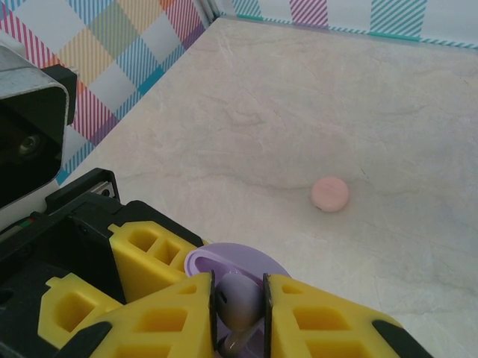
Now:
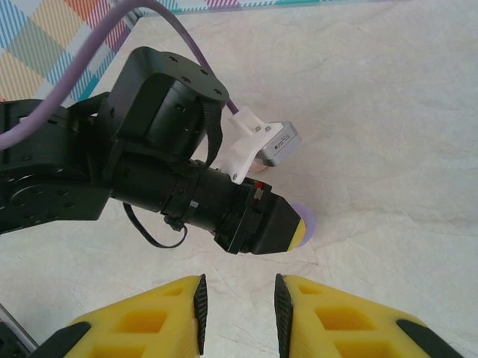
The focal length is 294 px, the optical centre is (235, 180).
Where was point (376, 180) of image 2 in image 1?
[469, 256]
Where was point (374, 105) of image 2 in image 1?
[475, 171]
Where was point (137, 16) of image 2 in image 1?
[214, 14]
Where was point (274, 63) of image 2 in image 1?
[361, 97]
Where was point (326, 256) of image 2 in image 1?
hidden
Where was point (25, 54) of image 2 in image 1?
[102, 33]
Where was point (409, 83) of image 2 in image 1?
out of view
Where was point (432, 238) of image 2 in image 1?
out of view
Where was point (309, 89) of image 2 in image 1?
[399, 136]
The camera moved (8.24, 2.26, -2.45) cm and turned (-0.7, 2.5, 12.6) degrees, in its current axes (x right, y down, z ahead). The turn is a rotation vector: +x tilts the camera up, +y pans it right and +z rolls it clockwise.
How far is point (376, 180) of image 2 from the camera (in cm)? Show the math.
In image 1: (469, 256)
Lens distortion: small
With the camera's turn undone = (469, 256) rotated by (0.7, -2.5, -12.6) degrees = (458, 200)
Parallax in x = 458 - 376 = 82 px
Pixels from centre = 458 - 235 = 223 px
Depth = (focal length * move right - pixels from centre * move ahead) / parallax = (294 * 8.24 - 223 * (-2.45)) / 82 = (2422.56 - (-546.35)) / 82 = 2968.91 / 82 = 36.2 cm
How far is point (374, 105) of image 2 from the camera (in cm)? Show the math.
In image 1: (475, 171)
Lens distortion: small
With the camera's turn undone = (475, 171) rotated by (0.7, -2.5, -12.6) degrees = (447, 119)
Parallax in x = 447 - 374 = 73 px
Pixels from centre = 447 - 235 = 212 px
Depth = (focal length * move right - pixels from centre * move ahead) / parallax = (294 * 8.24 - 212 * (-2.45)) / 73 = (2422.56 - (-519.4)) / 73 = 2941.96 / 73 = 40.3 cm
